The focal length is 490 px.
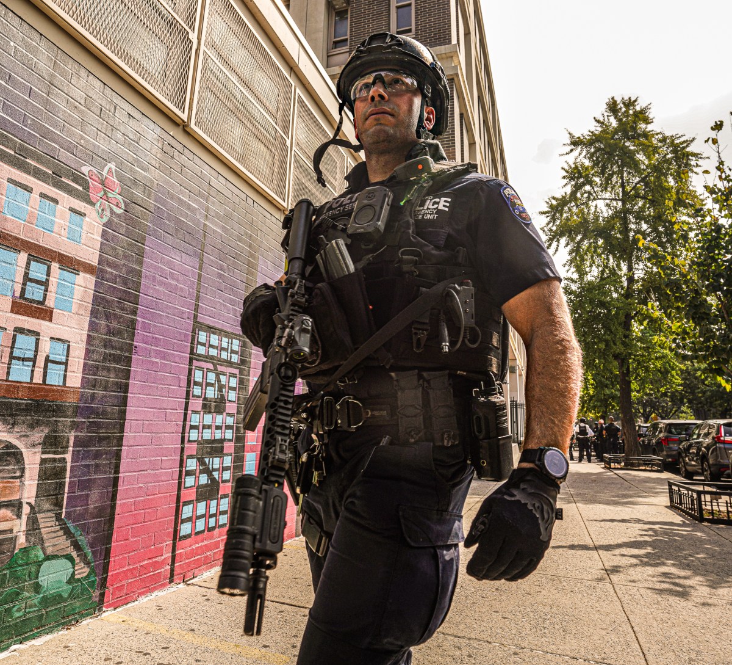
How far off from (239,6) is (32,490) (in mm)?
4731

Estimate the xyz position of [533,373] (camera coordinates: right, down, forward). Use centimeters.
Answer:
(46, 11, 134)

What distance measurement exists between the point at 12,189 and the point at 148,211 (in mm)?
1054

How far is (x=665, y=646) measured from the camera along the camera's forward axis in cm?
293

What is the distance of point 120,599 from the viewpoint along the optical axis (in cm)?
323

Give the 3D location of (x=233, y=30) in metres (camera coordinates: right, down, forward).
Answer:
(-1.30, -2.97, 4.87)

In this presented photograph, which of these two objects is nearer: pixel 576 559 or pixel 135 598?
pixel 135 598

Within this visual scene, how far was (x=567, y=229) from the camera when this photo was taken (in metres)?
18.4

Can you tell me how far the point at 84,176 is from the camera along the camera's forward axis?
3.12 metres

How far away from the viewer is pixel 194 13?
424cm

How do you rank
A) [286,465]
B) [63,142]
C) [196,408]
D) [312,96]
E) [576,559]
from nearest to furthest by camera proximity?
[286,465], [63,142], [196,408], [576,559], [312,96]

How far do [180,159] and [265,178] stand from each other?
1399mm

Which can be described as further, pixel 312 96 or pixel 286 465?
pixel 312 96

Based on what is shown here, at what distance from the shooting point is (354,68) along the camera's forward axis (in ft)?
6.61

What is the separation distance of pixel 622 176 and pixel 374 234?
64.6 ft

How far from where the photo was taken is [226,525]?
424 centimetres

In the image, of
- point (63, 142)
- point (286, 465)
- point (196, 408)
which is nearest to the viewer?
point (286, 465)

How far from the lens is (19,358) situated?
8.75 feet

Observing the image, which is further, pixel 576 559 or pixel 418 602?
pixel 576 559

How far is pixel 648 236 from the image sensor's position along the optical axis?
681 inches

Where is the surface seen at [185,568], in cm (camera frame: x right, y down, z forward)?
(-141, 184, 385)

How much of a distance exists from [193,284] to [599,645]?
12.5 feet

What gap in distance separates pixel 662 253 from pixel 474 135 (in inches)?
326
